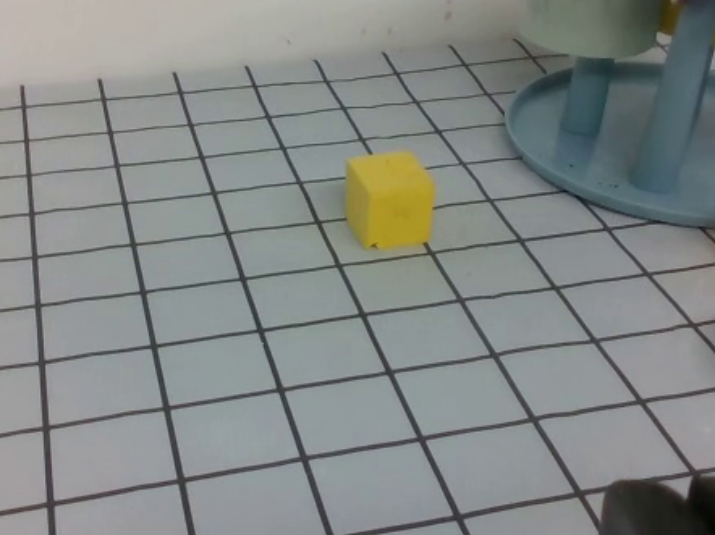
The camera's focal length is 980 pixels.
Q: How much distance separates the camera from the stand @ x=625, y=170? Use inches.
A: Roughly 22.3 in.
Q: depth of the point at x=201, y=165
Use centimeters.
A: Depth: 55.6 cm.
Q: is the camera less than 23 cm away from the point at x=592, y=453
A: No
